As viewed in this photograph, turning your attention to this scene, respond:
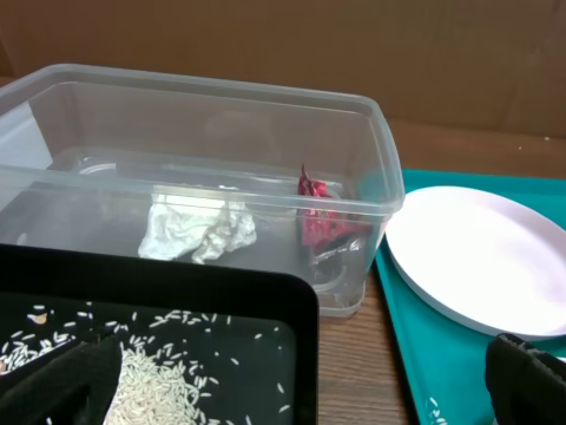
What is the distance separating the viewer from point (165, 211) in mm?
258

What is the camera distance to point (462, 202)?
0.397 m

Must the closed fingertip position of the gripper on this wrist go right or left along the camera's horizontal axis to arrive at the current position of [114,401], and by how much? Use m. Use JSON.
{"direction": "left", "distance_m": 0.103}

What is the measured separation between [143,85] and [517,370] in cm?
38.4

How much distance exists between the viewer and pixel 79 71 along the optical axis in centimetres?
37.2

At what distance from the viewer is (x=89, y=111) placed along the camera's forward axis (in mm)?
397

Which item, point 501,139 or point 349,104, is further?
point 501,139

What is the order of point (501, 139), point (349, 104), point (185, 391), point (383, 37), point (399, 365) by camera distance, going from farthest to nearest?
point (501, 139)
point (383, 37)
point (349, 104)
point (399, 365)
point (185, 391)

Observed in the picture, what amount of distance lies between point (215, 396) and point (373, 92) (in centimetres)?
48.7

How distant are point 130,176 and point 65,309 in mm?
173

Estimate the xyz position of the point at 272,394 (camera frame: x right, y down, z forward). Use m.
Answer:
(-0.006, 0.114, 0.238)

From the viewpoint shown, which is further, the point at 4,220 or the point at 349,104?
the point at 349,104

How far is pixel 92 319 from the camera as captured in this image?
274 mm

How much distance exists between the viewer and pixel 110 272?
27.0 centimetres

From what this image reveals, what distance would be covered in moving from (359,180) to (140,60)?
1.380 ft

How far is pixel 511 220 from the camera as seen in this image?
15.11 inches

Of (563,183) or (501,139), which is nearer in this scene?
(563,183)

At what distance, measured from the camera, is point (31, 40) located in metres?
0.611

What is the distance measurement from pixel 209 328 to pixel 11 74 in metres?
0.647

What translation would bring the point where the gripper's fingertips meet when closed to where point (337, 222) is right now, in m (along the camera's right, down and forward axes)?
(0.030, -0.028, 0.145)

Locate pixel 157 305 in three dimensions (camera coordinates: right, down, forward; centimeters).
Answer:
(-9.1, 6.7, 28.3)

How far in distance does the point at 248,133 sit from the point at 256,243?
174mm

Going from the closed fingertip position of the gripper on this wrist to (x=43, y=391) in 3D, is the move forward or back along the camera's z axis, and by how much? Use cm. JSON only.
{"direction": "back", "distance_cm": 2.4}

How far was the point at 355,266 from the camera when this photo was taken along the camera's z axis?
26.5 centimetres

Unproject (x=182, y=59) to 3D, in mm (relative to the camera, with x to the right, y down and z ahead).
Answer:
(-151, -231, 587)

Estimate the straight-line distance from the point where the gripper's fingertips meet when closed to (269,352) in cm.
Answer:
17.8

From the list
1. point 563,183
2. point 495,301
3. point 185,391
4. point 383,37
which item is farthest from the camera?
point 383,37
